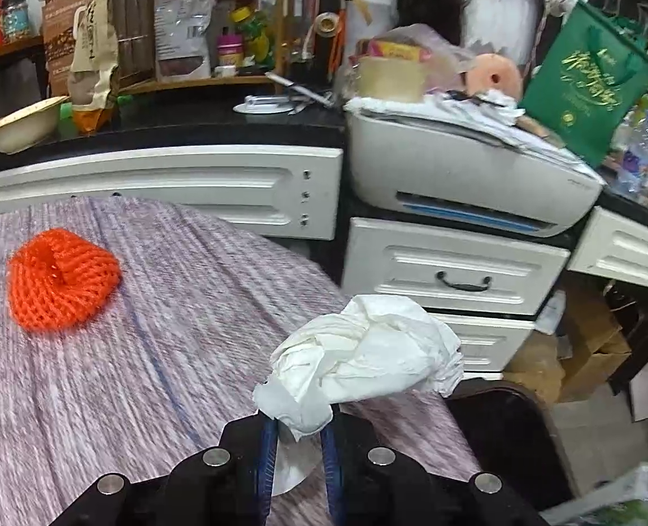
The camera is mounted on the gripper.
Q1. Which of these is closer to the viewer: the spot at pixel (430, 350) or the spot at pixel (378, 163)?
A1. spot at pixel (430, 350)

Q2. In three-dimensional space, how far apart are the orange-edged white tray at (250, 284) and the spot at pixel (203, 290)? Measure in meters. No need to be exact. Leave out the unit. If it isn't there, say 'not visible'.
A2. not visible

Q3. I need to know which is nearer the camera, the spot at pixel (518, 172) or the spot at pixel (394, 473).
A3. spot at pixel (394, 473)

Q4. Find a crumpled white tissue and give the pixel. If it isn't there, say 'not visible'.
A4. (364, 359)

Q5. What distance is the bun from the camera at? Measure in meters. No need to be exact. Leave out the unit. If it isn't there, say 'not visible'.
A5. not visible

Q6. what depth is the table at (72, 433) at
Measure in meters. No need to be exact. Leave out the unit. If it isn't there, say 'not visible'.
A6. 0.13

